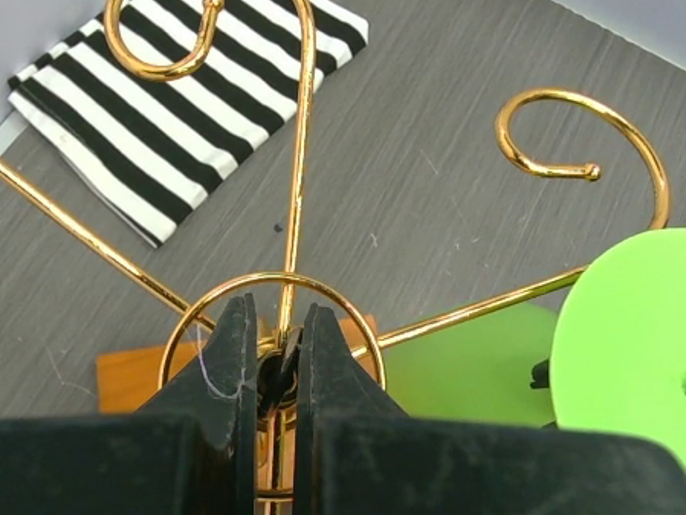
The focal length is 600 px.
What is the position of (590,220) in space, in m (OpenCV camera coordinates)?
(0.219, -0.033, 0.553)

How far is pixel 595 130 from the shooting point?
0.58 meters

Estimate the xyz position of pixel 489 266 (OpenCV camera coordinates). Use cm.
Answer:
(12.4, 0.8, 52.3)

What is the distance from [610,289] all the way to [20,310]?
0.43 metres

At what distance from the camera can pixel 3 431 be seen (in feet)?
0.11

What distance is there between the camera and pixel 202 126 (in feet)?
1.67

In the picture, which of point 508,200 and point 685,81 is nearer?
point 508,200

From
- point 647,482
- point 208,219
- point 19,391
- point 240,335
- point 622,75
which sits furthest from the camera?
point 622,75

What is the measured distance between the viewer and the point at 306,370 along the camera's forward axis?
0.320 feet

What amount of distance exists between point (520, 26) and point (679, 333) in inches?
20.94

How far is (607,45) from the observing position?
618 mm

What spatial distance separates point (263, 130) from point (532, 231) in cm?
25.1

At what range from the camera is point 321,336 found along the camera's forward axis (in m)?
0.12

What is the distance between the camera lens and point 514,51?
0.60 meters

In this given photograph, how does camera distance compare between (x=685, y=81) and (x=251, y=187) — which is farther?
(x=685, y=81)

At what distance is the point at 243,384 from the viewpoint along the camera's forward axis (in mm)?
91

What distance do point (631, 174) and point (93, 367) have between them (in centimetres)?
50.1

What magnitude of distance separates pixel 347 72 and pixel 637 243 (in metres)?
0.45

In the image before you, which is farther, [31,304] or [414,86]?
[414,86]

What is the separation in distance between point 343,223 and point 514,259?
0.15 meters

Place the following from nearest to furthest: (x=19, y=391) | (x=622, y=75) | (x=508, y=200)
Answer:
(x=19, y=391) < (x=508, y=200) < (x=622, y=75)

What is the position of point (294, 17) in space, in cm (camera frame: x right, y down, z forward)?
(-4.6, -22.5, 55.4)

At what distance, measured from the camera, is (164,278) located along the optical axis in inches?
18.54
